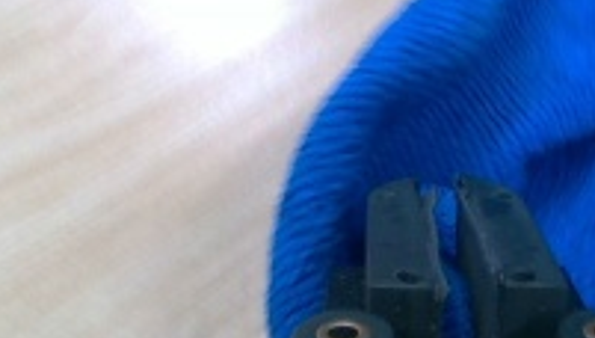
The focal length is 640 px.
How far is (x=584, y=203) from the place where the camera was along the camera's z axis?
15.5 centimetres

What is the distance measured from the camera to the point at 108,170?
191mm

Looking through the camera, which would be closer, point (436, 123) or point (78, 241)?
point (436, 123)

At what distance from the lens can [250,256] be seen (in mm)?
168

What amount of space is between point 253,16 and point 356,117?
119mm

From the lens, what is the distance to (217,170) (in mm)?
187

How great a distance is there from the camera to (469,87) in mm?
143

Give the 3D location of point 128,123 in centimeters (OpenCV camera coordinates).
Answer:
(-5.0, -1.4, 20.2)

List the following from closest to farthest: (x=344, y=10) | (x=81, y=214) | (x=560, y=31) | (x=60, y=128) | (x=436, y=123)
1. (x=436, y=123)
2. (x=560, y=31)
3. (x=81, y=214)
4. (x=60, y=128)
5. (x=344, y=10)

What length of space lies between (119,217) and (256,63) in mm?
68

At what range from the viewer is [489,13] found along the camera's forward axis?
145 millimetres

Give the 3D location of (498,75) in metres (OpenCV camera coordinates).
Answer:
(0.048, -0.022, 0.149)

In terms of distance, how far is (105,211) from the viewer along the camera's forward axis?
181 millimetres

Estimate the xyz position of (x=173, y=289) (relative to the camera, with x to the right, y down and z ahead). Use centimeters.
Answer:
(-3.0, 3.0, 16.4)

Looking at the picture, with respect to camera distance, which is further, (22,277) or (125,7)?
(125,7)

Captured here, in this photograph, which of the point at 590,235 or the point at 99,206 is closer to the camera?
the point at 590,235

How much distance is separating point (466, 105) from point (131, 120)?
10.6cm

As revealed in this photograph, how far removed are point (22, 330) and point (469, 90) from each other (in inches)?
4.73

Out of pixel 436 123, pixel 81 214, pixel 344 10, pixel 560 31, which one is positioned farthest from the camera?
pixel 344 10

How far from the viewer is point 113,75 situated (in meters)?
0.216

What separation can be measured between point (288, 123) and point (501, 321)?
0.130m

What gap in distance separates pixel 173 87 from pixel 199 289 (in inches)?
2.94

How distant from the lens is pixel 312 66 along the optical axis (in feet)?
0.691
